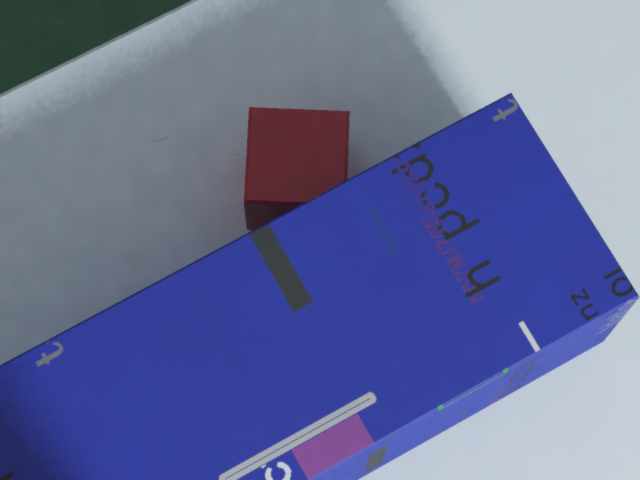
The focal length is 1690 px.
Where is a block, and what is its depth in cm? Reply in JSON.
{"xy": [292, 159], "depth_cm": 56.8}
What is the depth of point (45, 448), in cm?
50.8
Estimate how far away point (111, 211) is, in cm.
59.9
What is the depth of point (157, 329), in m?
0.519
